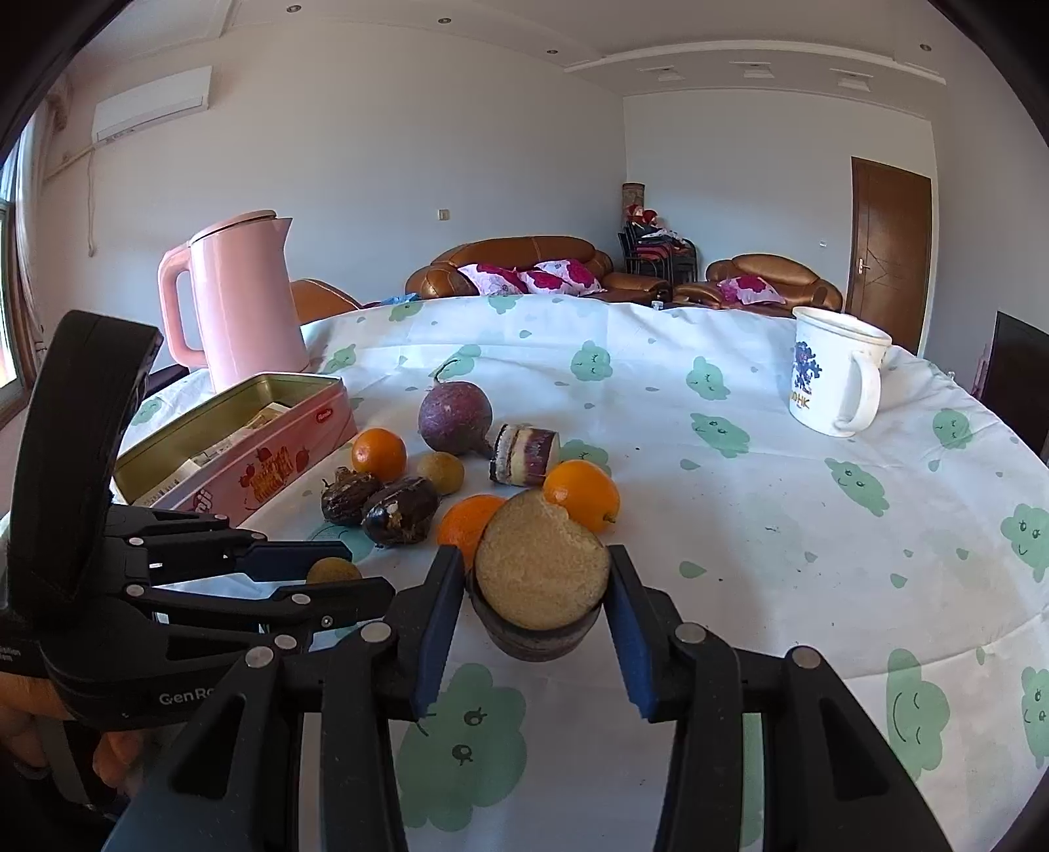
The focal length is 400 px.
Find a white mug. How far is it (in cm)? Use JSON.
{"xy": [839, 353], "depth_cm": 24.3}
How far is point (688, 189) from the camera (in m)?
3.435
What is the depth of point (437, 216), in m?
2.590
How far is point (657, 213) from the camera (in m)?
3.810
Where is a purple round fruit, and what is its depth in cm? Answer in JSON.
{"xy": [457, 409], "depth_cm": 25.1}
